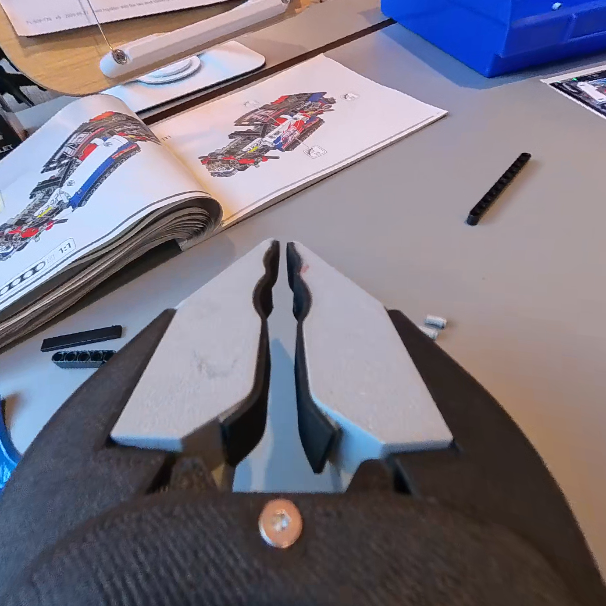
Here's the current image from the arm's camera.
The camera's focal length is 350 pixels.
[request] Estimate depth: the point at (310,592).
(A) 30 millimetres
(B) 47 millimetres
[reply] B
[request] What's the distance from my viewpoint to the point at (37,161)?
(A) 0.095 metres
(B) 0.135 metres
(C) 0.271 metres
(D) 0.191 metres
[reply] C
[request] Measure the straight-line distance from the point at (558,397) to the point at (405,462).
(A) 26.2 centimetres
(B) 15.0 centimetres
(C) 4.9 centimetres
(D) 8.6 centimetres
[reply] B
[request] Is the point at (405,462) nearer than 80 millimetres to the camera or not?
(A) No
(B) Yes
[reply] B
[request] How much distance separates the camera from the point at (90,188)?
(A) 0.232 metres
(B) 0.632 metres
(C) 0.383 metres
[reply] A
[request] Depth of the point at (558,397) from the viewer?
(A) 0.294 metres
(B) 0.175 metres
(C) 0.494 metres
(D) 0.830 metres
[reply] B
